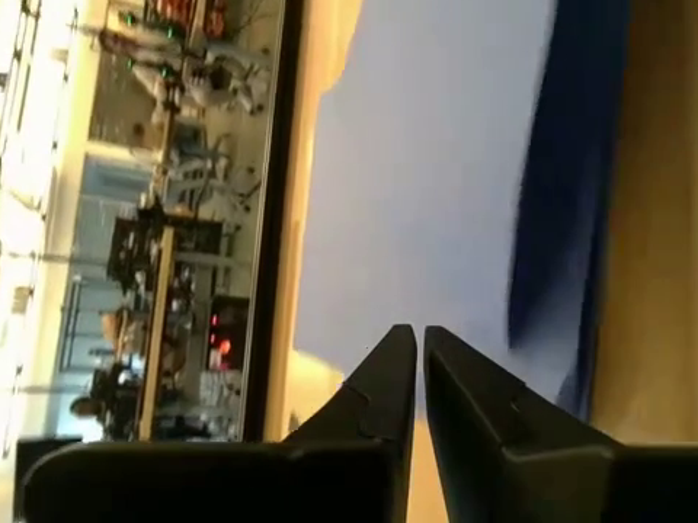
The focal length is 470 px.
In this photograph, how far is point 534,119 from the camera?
0.590 ft

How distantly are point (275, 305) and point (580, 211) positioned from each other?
1.179 ft

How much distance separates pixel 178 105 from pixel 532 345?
174.34 inches

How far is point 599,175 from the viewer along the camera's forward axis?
0.151 meters

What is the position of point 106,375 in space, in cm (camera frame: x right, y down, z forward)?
(-163.3, 77.1, 323.7)

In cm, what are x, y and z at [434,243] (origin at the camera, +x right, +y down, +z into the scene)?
(4.2, -0.9, 23.2)

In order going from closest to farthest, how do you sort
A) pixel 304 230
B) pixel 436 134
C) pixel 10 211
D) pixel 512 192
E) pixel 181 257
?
pixel 512 192, pixel 436 134, pixel 304 230, pixel 181 257, pixel 10 211

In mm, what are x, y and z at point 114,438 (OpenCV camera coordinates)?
(-1519, 1145, 3094)

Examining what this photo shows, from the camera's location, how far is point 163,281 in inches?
110.13

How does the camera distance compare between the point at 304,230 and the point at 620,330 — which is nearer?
the point at 620,330

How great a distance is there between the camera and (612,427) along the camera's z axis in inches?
5.34

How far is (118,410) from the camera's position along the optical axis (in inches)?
123.31

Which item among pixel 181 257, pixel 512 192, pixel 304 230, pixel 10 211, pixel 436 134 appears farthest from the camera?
pixel 10 211

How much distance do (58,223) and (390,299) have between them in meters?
4.333

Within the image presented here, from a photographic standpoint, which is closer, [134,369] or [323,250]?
[323,250]

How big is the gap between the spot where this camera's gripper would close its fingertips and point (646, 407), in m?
0.074

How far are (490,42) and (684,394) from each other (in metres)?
0.165

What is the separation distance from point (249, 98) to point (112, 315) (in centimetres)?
217.3

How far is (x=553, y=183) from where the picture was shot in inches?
6.60

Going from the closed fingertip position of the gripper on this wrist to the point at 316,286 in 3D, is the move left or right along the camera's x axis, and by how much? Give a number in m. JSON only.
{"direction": "left", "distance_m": 0.041}

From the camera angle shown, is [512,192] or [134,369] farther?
[134,369]

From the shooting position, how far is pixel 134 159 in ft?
13.385

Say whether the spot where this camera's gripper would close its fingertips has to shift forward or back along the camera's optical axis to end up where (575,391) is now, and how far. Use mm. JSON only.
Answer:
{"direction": "forward", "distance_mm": 38}

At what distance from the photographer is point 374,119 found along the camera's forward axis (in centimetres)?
31.6

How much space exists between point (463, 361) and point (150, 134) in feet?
14.895

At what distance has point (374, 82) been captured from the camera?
32.4cm

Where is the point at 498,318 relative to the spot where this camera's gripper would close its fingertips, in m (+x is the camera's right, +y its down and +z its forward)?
(0.044, 0.003, 0.076)
